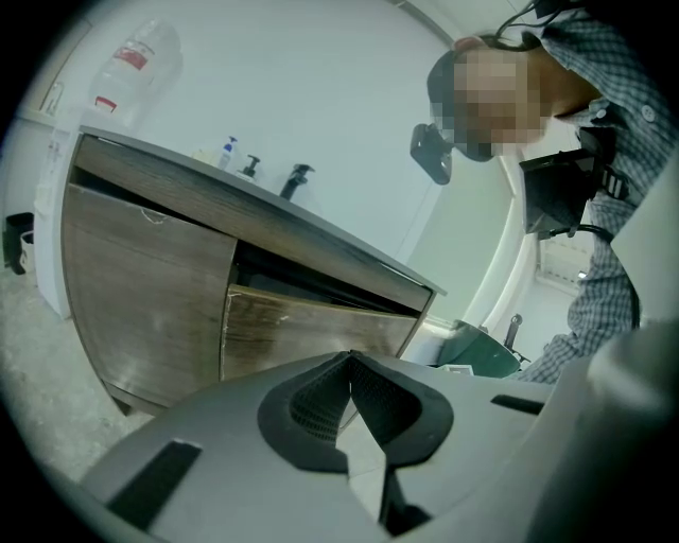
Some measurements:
**Question:** Checking: how far is the spot at <380, 399> from the spot at <405, 129>, in millimeters? A rough figure will do. Just the number.
**Answer:** 1060

**Question:** From where this photo was taken, how far away is the tap, in millimeters? A rough figure will do. Just the number.
**Answer:** 476

**Question:** Looking at this photo, is the spot at <297, 130> farther from the camera than the spot at <483, 300>? Return a boolean.
**Answer:** False

